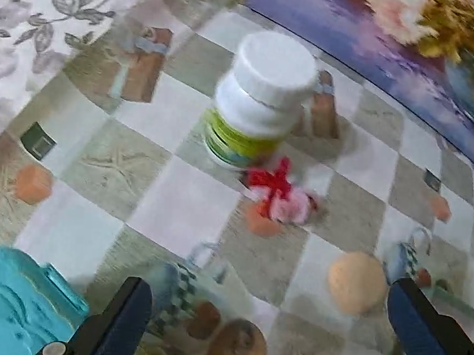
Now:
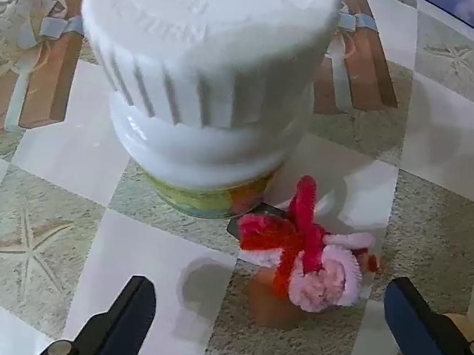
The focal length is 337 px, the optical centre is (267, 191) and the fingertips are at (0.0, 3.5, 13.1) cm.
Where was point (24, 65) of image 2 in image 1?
[126, 62]
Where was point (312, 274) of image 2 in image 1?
[285, 200]
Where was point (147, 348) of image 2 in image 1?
[183, 233]
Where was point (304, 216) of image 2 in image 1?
[283, 174]
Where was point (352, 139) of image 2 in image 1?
[309, 150]
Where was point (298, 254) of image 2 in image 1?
[278, 191]
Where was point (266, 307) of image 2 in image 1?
[255, 221]
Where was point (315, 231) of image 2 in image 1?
[287, 184]
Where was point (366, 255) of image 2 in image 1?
[313, 201]
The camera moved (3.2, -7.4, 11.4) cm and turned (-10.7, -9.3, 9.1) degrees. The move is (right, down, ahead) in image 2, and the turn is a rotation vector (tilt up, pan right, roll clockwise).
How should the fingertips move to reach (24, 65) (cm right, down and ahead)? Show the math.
In image 1: (126, 62)
Lens distortion: too large to triangulate
Depth: about 14.0 cm
Right of the camera: about -13.3 cm
Down from the camera: about -6.9 cm
From the fingertips = (right, down, depth) - fingertips = (-13.3, -6.9, 14.0) - (0.0, 3.5, 13.1) = (-13.3, -10.4, 0.9) cm
Between the fingers? no
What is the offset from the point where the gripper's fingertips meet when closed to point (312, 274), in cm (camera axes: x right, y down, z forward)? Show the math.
In image 1: (285, 200)
Lens distortion: small
With the camera's turn undone = (285, 200) rotated by (10.7, 9.3, -9.1) degrees = (338, 129)
Parallax in y = 129 - 274 = -145 px
Pixels from centre = 129 - 191 = -62 px
Depth = (focal length * move down - pixels from centre * move ahead) / parallax = (337 * (-7.4) - (-62) * 11.4) / (-145) = (-2493.8 - (-706.8)) / (-145) = -1787 / (-145) = 12.3 cm
Right of the camera = (x - centre x) * depth / focal length = (312 - 267) * 12.3 / 337 = 1.6 cm
Down from the camera = (y - centre y) * depth / focal length = (274 - 191) * 12.3 / 337 = 3.0 cm
From the fingertips = (right, down, depth) - fingertips = (1.6, 3.0, 12.3) - (0.0, 3.5, 13.1) = (1.6, -0.5, -0.8) cm
Between the fingers? yes
